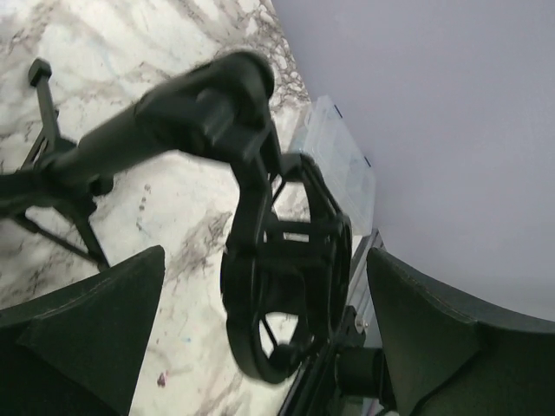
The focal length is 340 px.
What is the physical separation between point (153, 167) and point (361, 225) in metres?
0.356

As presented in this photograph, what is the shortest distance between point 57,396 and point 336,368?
1.416 ft

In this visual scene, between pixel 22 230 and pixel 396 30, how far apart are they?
1.744ft

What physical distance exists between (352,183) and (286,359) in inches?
17.19

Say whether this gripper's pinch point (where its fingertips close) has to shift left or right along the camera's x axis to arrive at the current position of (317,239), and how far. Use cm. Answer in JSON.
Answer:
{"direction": "right", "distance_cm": 2.1}

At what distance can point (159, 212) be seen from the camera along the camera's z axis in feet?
0.960

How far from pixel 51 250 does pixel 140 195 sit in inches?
3.12

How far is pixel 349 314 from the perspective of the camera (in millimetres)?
527

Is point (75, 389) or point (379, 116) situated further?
point (379, 116)

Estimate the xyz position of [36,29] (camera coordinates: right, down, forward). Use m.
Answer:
(-0.172, -0.130, 0.238)

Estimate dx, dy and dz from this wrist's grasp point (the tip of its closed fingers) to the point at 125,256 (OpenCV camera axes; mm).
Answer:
(-113, 15, 111)

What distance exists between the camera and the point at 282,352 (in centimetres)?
14.3

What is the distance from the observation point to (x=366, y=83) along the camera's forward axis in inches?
22.17

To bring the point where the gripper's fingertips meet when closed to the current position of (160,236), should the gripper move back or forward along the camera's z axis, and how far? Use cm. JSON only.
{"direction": "forward", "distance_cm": 14.0}

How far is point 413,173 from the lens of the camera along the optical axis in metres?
0.604

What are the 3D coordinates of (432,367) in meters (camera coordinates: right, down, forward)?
(0.039, 0.040, 0.086)

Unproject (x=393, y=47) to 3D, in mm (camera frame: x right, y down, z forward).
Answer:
(174, -255, 521)

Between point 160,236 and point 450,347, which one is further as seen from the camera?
point 160,236

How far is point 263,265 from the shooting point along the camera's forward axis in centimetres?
11.3

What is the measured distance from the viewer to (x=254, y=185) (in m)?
0.104

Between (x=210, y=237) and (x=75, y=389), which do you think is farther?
(x=210, y=237)

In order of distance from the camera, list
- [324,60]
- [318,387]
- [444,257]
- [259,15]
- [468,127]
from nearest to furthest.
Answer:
[318,387] < [259,15] < [468,127] < [324,60] < [444,257]

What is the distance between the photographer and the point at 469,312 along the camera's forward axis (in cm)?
7.7

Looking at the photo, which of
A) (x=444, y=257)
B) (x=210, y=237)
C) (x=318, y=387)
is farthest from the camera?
(x=444, y=257)

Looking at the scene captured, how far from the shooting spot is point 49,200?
0.495ft

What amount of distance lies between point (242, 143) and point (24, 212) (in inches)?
6.86

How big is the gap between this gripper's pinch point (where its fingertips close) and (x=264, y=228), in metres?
0.043
